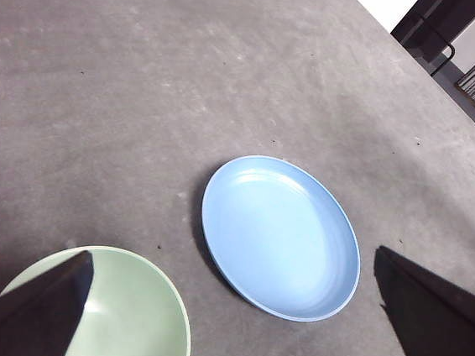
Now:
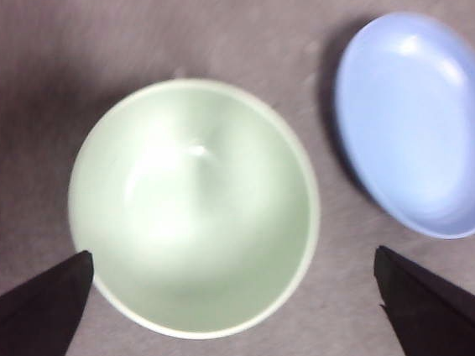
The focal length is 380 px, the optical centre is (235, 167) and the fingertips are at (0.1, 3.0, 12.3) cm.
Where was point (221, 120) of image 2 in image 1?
[107, 272]
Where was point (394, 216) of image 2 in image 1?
[274, 314]
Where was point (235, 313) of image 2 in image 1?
out of view
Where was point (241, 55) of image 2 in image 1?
[123, 215]
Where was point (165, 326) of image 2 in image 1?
out of view
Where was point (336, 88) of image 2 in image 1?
[203, 222]
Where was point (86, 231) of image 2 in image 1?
out of view
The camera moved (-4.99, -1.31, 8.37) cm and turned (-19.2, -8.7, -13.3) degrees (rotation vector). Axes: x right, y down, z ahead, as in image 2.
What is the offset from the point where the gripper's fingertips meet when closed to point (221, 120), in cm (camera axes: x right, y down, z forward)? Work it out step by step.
In image 1: (107, 272)
Lens distortion: small
Corrected for the turn = (107, 272) rotated by (19.2, 8.7, 13.3) degrees = (166, 118)
Parallax in x = 166 − 221 = -55 px
Pixels from centre = 166 − 235 = -69 px
Depth = (focal length × move right − pixels from centre × move ahead) ÷ parallax = (380 × (-4.99) − (-69) × 8.37) ÷ (-55) = (-1896.2 − (-577.53)) ÷ (-55) = -1318.67 ÷ (-55) = 24.0 cm
Right of the camera = (x − centre x) × depth ÷ focal length = (221 − 235) × 24.0 ÷ 380 = -0.9 cm
Down from the camera = (y − centre y) × depth ÷ focal length = (120 − 167) × 24.0 ÷ 380 = -3.0 cm
Offset = (right, down, depth) − fingertips = (-0.9, -3.0, 24.0) − (0.1, 3.0, 12.3) = (-1.0, -6.0, 11.7) cm
Would the fingertips close on that exact spot? no
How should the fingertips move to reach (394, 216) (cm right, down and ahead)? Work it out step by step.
In image 1: (274, 314)
Lens distortion: small
Corrected for the turn = (274, 314) rotated by (19.2, 8.7, 13.3) degrees = (310, 194)
Parallax in x = 310 − 394 = -84 px
Pixels from centre = 310 − 235 = 75 px
Depth = (focal length × move right − pixels from centre × move ahead) ÷ parallax = (380 × (-4.99) − 75 × 8.37) ÷ (-84) = (-1896.2 − 627.75) ÷ (-84) = -2523.95 ÷ (-84) = 30.0 cm
Right of the camera = (x − centre x) × depth ÷ focal length = (394 − 235) × 30.0 ÷ 380 = 12.6 cm
Down from the camera = (y − centre y) × depth ÷ focal length = (216 − 167) × 30.0 ÷ 380 = 3.9 cm
Offset = (right, down, depth) − fingertips = (12.6, 3.9, 30.0) − (0.1, 3.0, 12.3) = (12.5, 0.9, 17.7) cm
Would the fingertips close on that exact spot? no
